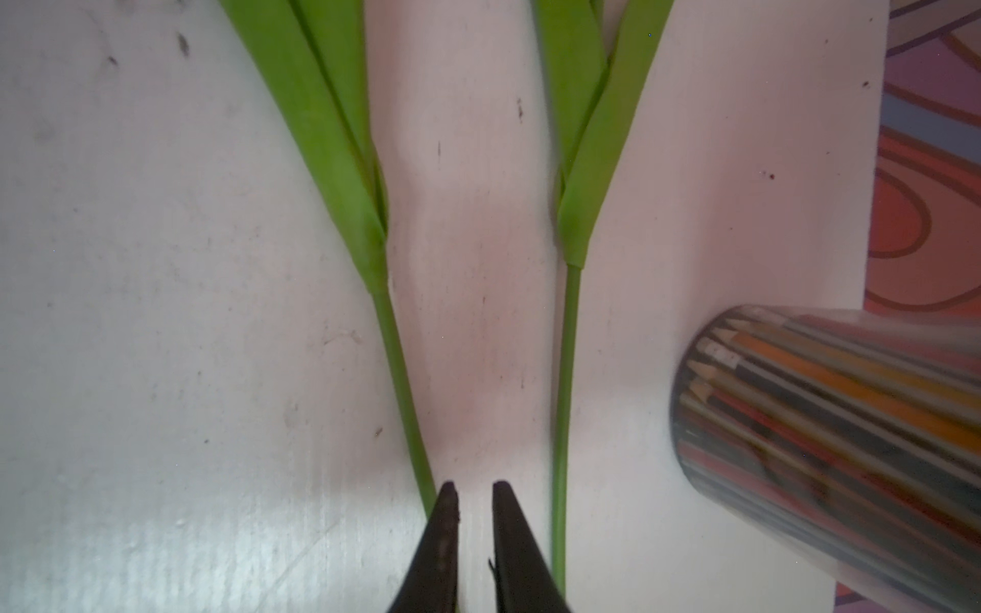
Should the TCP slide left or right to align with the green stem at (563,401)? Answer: right
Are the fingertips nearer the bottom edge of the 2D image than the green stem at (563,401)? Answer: yes
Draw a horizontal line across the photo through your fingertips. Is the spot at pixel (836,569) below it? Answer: yes
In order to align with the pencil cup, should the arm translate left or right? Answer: right
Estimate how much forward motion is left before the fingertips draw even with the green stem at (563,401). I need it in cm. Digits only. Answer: 3.5
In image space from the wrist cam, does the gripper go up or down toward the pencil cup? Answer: up
